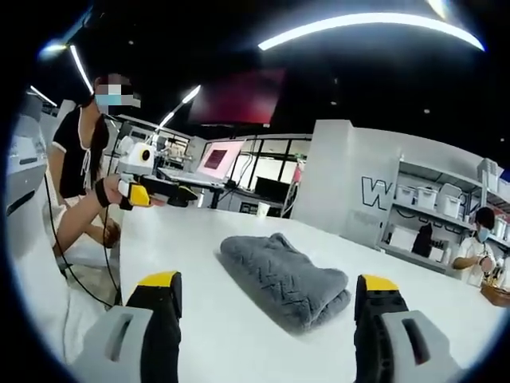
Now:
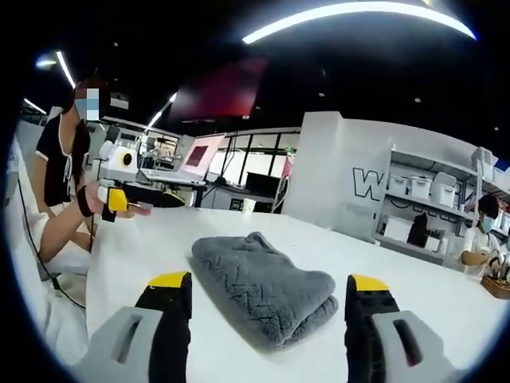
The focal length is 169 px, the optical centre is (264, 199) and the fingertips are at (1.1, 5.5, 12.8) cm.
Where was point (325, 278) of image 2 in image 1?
[341, 274]
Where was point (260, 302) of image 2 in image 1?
[292, 289]
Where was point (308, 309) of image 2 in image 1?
[330, 297]
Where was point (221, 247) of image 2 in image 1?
[249, 245]
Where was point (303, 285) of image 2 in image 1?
[323, 278]
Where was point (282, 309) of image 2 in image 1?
[311, 293]
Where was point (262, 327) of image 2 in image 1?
[294, 310]
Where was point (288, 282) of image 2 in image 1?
[311, 275]
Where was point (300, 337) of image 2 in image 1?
[322, 321]
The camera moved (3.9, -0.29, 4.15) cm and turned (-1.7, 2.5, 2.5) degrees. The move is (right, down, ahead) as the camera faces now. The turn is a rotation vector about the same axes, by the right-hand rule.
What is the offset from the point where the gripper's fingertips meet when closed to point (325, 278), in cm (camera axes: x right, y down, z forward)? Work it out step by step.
Match in image 1: (341, 274)
Lens distortion: too large to triangulate
Depth by eye ≈ 25.5 cm
Right of the camera ≈ 10.6 cm
Down from the camera ≈ 13.6 cm
Offset = (right, down, depth) − fingertips = (10.6, 13.6, 25.5) − (1.1, 5.5, 12.8) = (9.5, 8.1, 12.7) cm
Between the fingers? no
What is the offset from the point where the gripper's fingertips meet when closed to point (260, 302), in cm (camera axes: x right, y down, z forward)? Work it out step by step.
Match in image 1: (292, 289)
Lens distortion: too large to triangulate
Depth by eye ≈ 16.4 cm
Right of the camera ≈ -0.5 cm
Down from the camera ≈ 11.6 cm
Offset = (right, down, depth) − fingertips = (-0.5, 11.6, 16.4) − (1.1, 5.5, 12.8) = (-1.6, 6.1, 3.6) cm
Between the fingers? no
